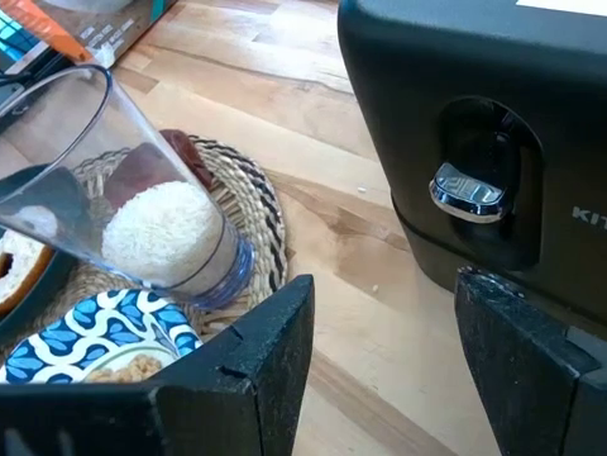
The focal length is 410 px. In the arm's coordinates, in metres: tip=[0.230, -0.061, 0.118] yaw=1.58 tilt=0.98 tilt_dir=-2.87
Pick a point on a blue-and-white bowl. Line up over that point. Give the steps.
Blue-and-white bowl: at (125, 323)
Spot straight below the gripper: (464, 387)
Offset right in the image ≈ -0.199 m
Offset up in the image ≈ 0.043 m
Image right, in the arm's axes = (cos(yaw), sin(yaw)) = (cos(1.58), sin(1.58)) = (-0.009, 1.000)
Image up, in the arm's axes = (-sin(yaw), cos(yaw)) = (-1.000, -0.009)
Move = offset right × image right + offset up × image up = -0.199 × (-0.009, 1.000) + 0.043 × (-1.000, -0.009) = (-0.041, -0.199) m
Target = tip + move = (0.230, -0.061) + (-0.041, -0.199) = (0.189, -0.260) m
Distance to move = √((-0.041)² + (-0.199)²) = 0.203 m
Lined up before moving (within 0.02 m)? 0.203 ≥ 0.02, so no
